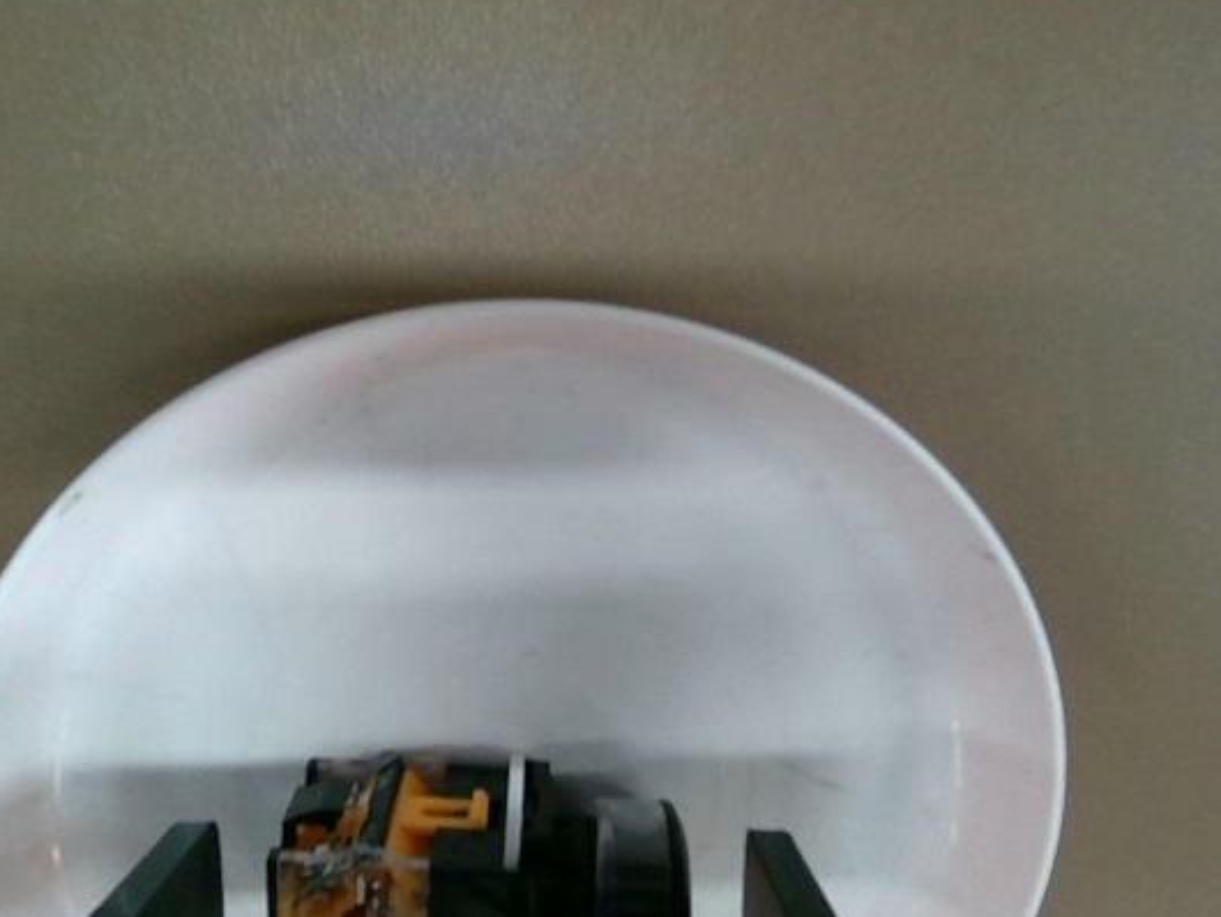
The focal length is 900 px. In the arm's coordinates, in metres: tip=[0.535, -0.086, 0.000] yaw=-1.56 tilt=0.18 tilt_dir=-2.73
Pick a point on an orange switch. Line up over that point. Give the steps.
Orange switch: at (461, 892)
Where the gripper would land: (490, 851)
Offset right in the picture ≈ -0.005 m
Offset up in the picture ≈ 0.012 m (as if seen from straight overhead; perspective puts the point's pixel below the landing spot)
Picture right, in the arm's axes = (cos(yaw), sin(yaw)) = (cos(-1.56), sin(-1.56)) = (0.011, -1.000)
Picture up, in the arm's axes = (-sin(yaw), cos(yaw)) = (1.000, 0.011)
Move = offset right × picture right + offset up × picture up = -0.005 × (0.011, -1.000) + 0.012 × (1.000, 0.011) = (0.012, 0.005) m
Goal = tip + move = (0.535, -0.086) + (0.012, 0.005) = (0.547, -0.081) m
Length of the move = √(0.012² + 0.005²) = 0.013 m
Lined up to begin with (within 0.02 m)? 0.013 < 0.02, so yes
